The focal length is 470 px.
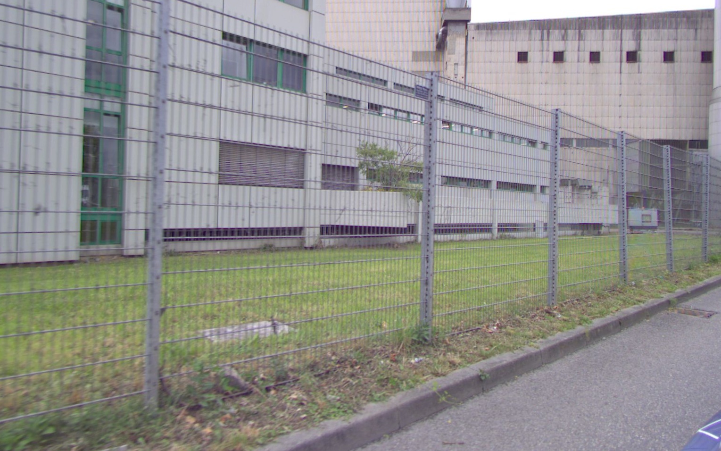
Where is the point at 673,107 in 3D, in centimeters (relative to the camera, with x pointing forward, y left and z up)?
(6677, -4343, 1591)

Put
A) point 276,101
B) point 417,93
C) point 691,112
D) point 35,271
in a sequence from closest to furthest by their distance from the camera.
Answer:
1. point 417,93
2. point 35,271
3. point 276,101
4. point 691,112

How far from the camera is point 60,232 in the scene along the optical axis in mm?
13362

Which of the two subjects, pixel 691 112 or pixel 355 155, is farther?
pixel 691 112

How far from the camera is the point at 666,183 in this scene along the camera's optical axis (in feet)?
30.5

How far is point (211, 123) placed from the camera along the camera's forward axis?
56.2 ft

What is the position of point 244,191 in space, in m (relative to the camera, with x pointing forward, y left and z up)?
(18.23, 4.57, 1.28)

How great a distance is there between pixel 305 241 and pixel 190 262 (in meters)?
7.24

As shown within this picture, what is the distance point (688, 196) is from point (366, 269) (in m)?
7.49

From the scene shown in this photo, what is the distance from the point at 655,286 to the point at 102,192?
722 inches

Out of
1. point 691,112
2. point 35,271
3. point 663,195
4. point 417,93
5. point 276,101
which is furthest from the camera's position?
point 691,112

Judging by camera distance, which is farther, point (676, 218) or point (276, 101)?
point (276, 101)

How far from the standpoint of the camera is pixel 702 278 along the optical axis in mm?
8981

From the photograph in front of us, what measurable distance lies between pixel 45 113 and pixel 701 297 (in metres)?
16.0

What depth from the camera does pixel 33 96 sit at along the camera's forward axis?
1267cm

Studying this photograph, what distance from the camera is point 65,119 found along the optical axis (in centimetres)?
1326

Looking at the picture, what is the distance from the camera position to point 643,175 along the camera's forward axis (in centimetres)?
838

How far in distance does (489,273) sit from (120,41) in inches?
270

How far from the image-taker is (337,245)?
2179 cm

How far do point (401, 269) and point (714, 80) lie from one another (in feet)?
256

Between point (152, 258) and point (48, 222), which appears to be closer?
point (48, 222)

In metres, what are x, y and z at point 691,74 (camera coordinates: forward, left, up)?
(66.52, -45.84, 20.34)

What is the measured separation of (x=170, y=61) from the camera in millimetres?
2721
